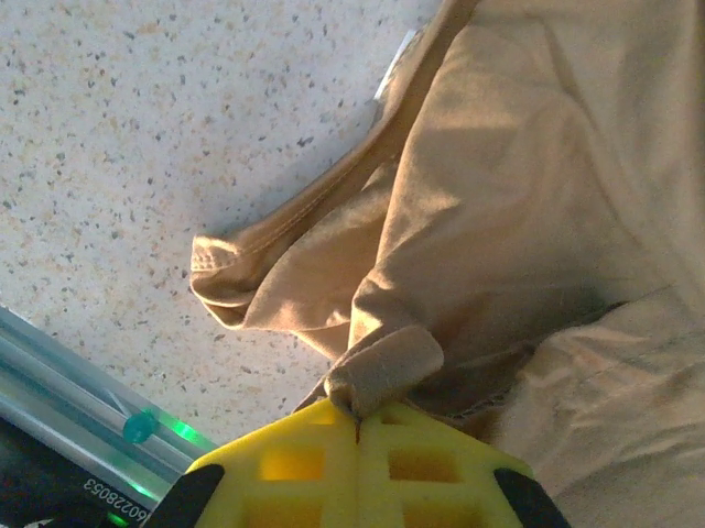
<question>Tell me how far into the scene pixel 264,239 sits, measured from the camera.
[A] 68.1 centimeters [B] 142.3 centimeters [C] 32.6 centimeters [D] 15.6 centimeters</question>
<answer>[D] 15.6 centimeters</answer>
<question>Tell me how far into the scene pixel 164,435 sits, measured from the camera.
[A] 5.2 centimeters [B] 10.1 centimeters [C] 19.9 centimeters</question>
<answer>[C] 19.9 centimeters</answer>
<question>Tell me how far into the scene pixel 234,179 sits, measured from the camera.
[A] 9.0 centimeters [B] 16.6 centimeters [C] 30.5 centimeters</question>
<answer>[B] 16.6 centimeters</answer>
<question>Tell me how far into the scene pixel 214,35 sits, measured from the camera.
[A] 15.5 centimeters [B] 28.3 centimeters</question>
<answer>[A] 15.5 centimeters</answer>
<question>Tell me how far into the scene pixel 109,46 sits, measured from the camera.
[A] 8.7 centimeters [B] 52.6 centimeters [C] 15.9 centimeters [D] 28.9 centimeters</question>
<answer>[C] 15.9 centimeters</answer>
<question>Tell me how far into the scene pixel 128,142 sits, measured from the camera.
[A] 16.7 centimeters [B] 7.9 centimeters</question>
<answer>[A] 16.7 centimeters</answer>
